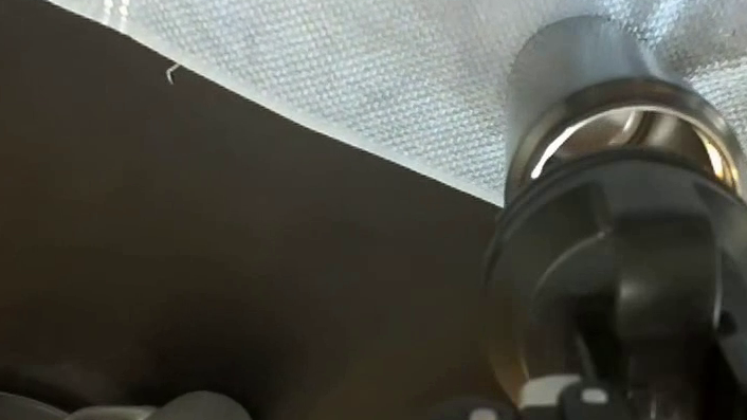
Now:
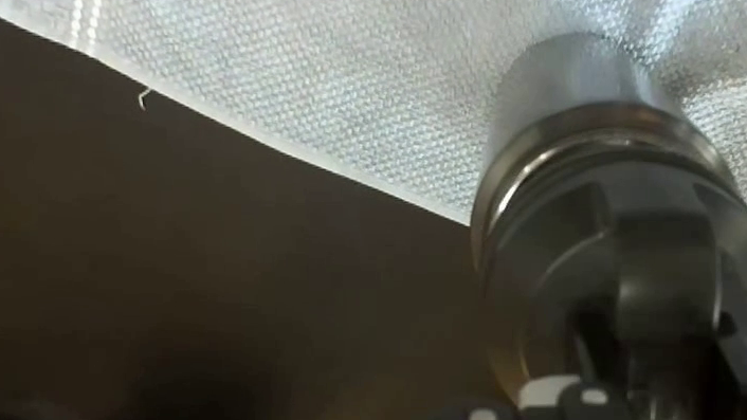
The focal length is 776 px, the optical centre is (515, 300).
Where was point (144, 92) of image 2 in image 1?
[172, 67]
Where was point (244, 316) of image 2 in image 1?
[264, 282]
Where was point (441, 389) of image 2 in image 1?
[450, 352]
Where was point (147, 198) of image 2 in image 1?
[173, 168]
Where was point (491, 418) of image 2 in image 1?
on the gripper
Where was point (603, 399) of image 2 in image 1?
on the gripper
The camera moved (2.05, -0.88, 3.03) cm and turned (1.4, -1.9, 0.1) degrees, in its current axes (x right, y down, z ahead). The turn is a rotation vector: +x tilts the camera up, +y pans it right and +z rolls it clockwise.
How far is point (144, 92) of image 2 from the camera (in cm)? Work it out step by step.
Same point in image 1: (172, 67)
Lens distortion: small
Corrected for the turn = (172, 67) rotated by (-1.4, 1.9, -0.1) degrees = (204, 91)
Parallax in x = 204 − 144 = 60 px
Pixels from centre = 204 − 515 = -311 px
Depth = (focal length × move right − pixels from centre × move ahead) / parallax = (776 × 2.05 − (-311) × 3.03) / 60 = (1590.8 − (-942.33)) / 60 = 2533.13 / 60 = 42.2 cm
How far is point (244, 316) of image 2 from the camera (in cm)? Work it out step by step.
Same point in image 1: (264, 282)
Lens distortion: small
Corrected for the turn = (264, 282) rotated by (-1.4, 1.9, -0.1) degrees = (292, 301)
Parallax in x = 292 − 244 = 48 px
Pixels from centre = 292 − 515 = -223 px
Depth = (focal length × move right − pixels from centre × move ahead) / parallax = (776 × 2.05 − (-223) × 3.03) / 48 = (1590.8 − (-675.69)) / 48 = 2266.49 / 48 = 47.2 cm
